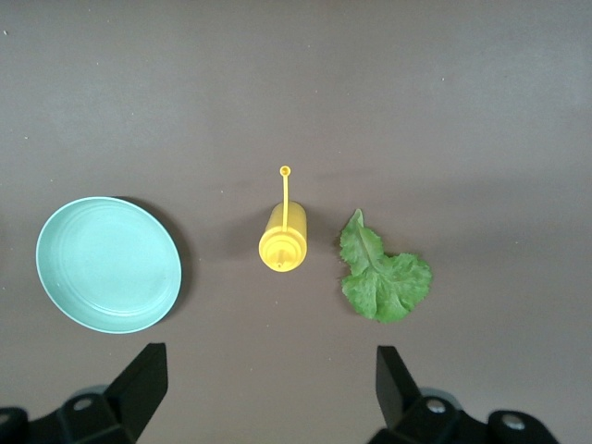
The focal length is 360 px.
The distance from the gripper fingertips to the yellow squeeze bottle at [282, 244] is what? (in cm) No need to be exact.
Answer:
roughly 18 cm
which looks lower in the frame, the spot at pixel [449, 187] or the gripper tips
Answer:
the gripper tips
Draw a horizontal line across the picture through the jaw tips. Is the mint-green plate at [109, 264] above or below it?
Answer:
above
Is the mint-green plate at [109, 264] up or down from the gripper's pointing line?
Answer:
down
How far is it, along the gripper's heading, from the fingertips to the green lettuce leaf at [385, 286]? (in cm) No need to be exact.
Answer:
roughly 33 cm
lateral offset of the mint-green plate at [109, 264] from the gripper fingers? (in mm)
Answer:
252 mm left
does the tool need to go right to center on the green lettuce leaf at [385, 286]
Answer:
yes
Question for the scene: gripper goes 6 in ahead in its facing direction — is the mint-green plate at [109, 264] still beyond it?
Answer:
yes
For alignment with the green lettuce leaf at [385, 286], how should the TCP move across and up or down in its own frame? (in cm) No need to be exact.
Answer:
14 cm right, then 7 cm down
